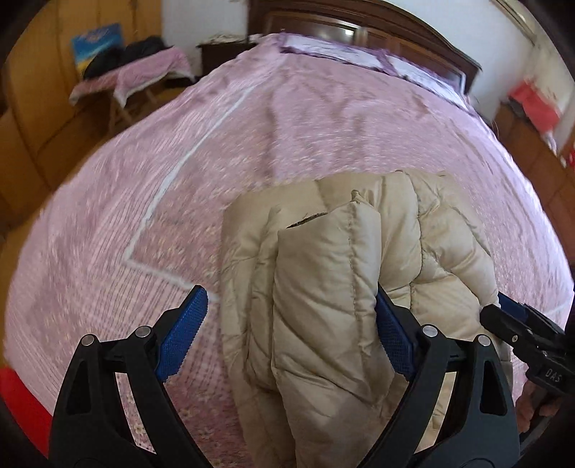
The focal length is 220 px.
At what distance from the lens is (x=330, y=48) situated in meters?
1.045

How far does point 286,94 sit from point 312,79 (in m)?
0.230

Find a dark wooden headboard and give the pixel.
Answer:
[359,28]

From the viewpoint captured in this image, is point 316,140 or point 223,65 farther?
point 223,65

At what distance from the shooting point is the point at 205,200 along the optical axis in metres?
0.255

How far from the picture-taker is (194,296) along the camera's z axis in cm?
9.7

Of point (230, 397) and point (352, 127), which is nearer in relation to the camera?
point (230, 397)

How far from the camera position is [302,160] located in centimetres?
32.1

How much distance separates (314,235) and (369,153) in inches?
12.66

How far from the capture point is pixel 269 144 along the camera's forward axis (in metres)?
0.335

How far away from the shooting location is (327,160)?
0.332m

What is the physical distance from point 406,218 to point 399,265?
0.032 meters

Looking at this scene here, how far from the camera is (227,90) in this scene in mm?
507

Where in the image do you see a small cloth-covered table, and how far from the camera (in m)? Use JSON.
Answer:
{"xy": [143, 75], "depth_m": 0.826}

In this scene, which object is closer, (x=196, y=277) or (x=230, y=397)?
(x=230, y=397)

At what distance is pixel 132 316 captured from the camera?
162 mm

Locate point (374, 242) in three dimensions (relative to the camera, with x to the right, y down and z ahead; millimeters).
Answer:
(45, 6, 103)

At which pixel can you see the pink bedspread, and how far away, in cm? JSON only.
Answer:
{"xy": [251, 126], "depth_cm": 37.9}

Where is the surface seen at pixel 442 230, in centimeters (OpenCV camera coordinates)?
(10.5, 0.0, 11.7)

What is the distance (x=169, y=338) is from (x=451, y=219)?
6.93 inches

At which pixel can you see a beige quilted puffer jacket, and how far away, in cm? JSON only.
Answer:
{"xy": [323, 288], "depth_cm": 9.7}
